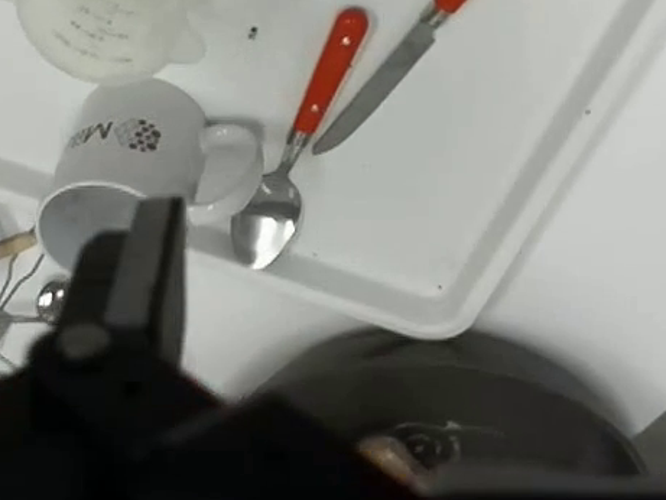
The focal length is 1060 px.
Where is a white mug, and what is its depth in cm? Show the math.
Pixel: (142, 149)
Edge pixels: (49, 191), (239, 125)
Apparent size = √((239 − 49)² + (191 − 125)²) = 201 px
True size ≈ 12.1 cm
Distance = focal length × true size / apparent size = 1060 × 12.1 / 201 = 63.8 cm
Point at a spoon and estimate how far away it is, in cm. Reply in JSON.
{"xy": [263, 226], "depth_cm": 67.3}
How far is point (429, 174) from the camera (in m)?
0.647
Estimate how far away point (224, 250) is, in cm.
69.0
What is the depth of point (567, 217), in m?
0.658
